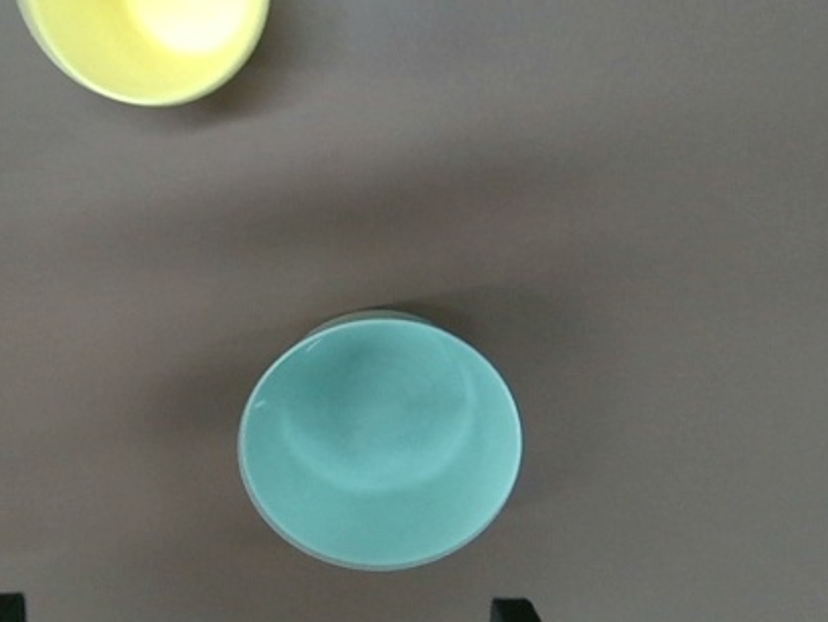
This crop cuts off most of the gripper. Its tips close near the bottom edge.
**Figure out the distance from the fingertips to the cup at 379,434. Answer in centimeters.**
22.4 centimeters

